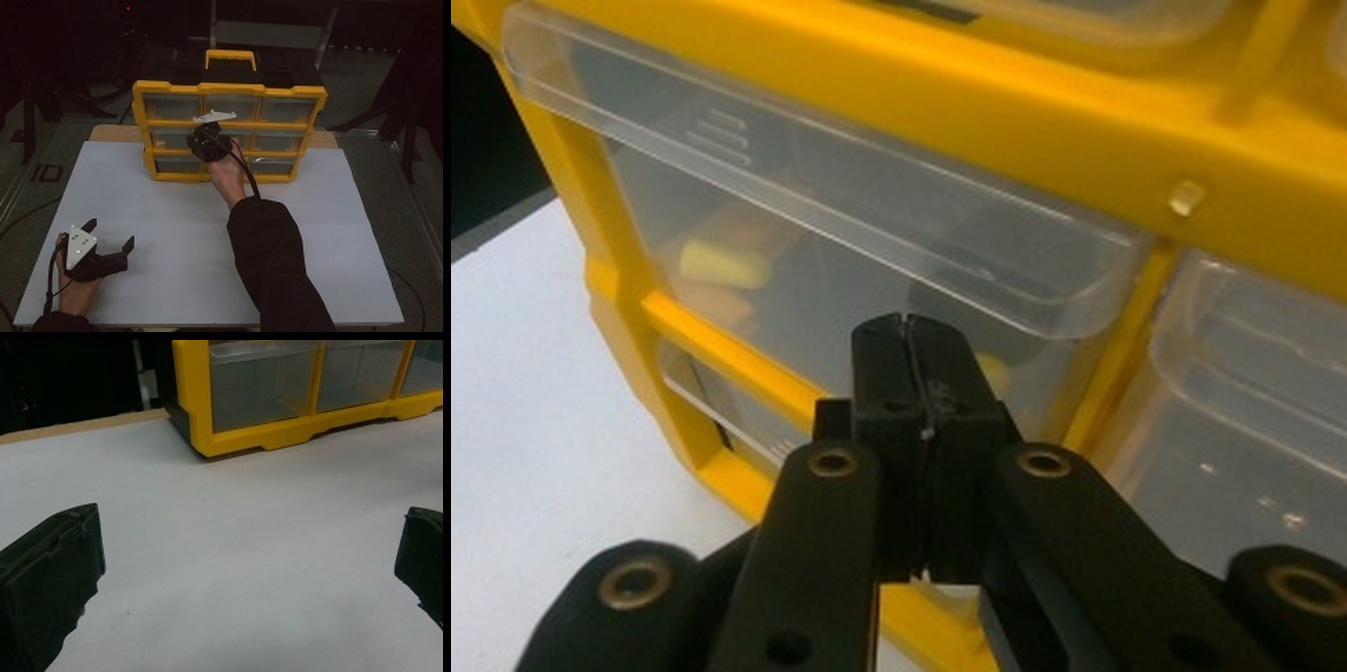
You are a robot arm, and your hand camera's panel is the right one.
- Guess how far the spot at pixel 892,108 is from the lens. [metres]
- I'd say 0.072 metres.
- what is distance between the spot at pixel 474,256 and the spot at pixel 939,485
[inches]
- 15.2 inches or so.
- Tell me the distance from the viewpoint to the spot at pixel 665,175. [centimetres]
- I'd estimate 12.0 centimetres.
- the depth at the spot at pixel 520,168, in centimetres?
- It's roughly 110.1 centimetres from the lens.
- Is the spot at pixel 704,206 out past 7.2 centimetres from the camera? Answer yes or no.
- Yes.
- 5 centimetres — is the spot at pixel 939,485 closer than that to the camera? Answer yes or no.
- No.
